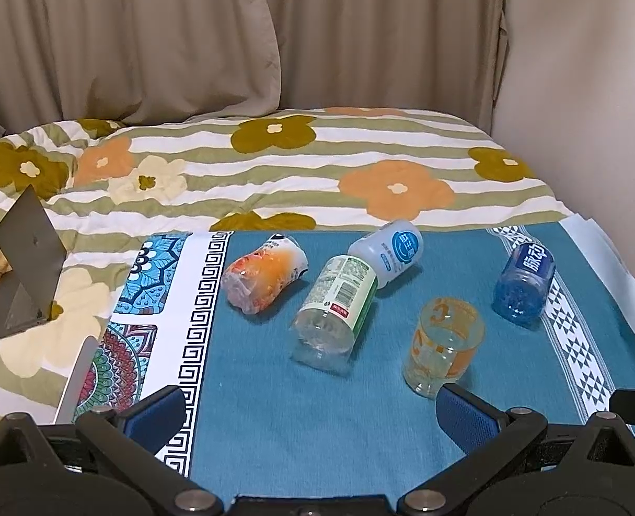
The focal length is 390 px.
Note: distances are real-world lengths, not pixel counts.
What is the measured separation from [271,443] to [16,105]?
171.1 cm

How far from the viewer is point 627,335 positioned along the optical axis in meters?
0.382

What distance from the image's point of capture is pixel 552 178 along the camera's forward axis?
1.126m

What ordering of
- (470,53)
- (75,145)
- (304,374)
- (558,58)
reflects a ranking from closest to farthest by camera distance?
(304,374)
(558,58)
(75,145)
(470,53)

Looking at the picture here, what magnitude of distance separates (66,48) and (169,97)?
1.631ft

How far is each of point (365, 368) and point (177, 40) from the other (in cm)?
133.9

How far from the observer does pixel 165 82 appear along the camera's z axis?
4.299 ft

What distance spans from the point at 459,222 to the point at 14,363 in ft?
3.263

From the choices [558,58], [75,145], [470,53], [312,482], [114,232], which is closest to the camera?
[312,482]

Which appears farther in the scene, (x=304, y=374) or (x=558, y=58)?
(x=558, y=58)

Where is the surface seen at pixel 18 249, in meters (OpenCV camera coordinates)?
(-0.570, -0.033, 0.586)

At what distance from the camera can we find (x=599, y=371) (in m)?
0.354

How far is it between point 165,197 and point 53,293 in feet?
1.308

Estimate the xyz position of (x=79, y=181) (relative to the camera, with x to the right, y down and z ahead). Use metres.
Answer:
(-0.766, -0.269, 1.085)

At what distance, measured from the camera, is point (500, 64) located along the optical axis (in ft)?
4.177

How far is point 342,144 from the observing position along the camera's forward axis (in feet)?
3.678

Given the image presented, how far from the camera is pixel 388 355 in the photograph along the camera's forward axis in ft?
1.255

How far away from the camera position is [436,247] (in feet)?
1.685

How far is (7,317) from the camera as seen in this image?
624 mm

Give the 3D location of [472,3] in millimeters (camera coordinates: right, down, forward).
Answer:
(590, -999, 1187)

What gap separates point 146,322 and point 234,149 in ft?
2.666

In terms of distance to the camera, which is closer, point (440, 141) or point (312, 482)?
point (312, 482)

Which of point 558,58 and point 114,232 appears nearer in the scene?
point 114,232
